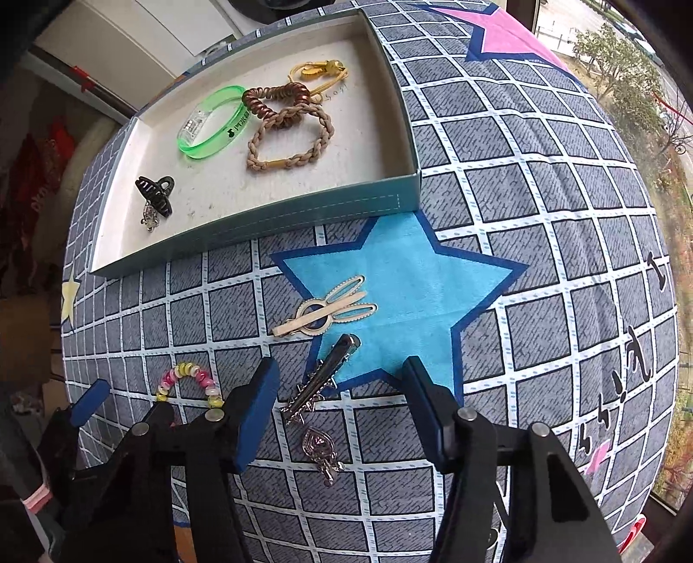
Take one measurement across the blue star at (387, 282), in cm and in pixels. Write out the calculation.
True size ≈ 10.1 cm
Edges: (337, 385), (422, 214)
Size in pixels = √((422 - 337)² + (385 - 214)²) = 191 px
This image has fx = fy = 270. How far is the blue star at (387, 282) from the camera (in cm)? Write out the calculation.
Distance = focal length × true size / size in pixels = 270 × 10.1 / 191 = 14.3 cm
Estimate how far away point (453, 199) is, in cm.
12.8
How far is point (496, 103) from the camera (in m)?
0.123
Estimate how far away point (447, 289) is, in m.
0.125
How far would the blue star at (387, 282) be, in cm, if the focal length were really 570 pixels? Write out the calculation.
Distance = focal length × true size / size in pixels = 570 × 10.1 / 191 = 30.1 cm
